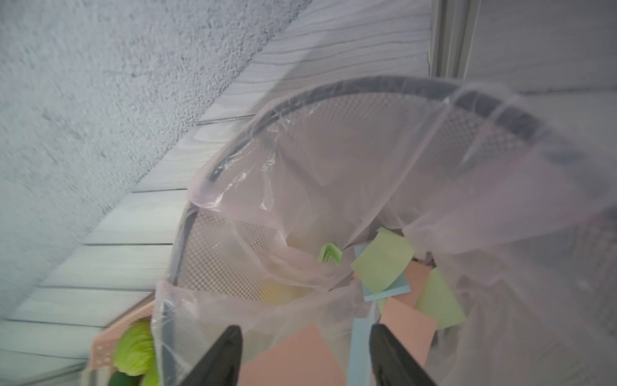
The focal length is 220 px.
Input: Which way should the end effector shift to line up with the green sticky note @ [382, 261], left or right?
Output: right
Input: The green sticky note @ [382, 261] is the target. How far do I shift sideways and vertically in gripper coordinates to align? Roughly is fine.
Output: right by 9 centimeters, down by 9 centimeters
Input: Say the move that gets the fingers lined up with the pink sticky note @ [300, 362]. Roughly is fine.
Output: left by 1 centimeter, down by 11 centimeters
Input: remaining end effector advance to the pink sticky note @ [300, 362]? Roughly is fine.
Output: 4 centimeters
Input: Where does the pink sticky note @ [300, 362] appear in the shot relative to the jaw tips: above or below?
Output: below
